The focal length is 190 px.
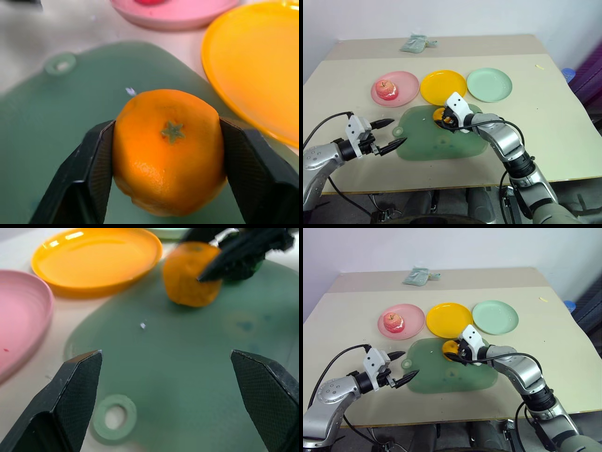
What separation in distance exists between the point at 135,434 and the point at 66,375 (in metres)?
0.091

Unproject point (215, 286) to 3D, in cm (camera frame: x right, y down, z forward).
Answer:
(6.9, -5.7, 19.2)

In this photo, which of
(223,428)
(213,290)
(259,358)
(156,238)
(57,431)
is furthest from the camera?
(156,238)

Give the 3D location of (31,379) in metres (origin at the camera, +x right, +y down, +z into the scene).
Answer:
(-0.112, 0.037, 0.172)

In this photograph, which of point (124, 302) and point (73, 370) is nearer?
point (73, 370)

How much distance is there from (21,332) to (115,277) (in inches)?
5.55

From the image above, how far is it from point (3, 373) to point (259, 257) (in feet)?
0.848

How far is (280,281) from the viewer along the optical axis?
247 mm

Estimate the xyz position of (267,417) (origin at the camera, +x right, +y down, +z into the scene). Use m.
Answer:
(0.046, 0.030, 0.071)

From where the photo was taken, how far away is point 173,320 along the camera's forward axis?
0.209 metres

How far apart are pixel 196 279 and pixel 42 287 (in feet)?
0.651

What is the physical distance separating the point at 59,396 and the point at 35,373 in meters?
0.141

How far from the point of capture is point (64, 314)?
226 millimetres

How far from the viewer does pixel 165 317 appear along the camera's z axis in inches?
8.37

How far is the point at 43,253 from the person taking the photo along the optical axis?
0.302 metres

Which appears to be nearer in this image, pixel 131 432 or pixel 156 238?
pixel 131 432

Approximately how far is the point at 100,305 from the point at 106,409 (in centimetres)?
13.5

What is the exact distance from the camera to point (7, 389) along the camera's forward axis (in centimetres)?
16.7

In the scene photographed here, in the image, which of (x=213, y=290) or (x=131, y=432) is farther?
(x=213, y=290)

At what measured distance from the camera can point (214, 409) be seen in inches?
5.65

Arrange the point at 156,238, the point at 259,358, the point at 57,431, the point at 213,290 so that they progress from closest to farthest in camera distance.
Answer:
the point at 57,431, the point at 259,358, the point at 213,290, the point at 156,238

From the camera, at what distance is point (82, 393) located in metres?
0.074

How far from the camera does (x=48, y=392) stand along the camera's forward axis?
2.44 inches
